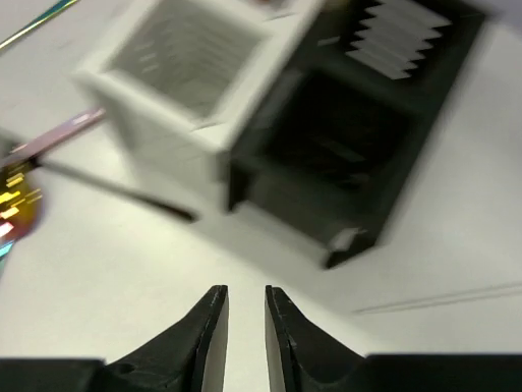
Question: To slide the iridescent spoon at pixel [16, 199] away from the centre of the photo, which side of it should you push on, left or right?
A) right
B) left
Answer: A

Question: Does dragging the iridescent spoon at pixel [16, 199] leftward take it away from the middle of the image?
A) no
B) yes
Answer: B

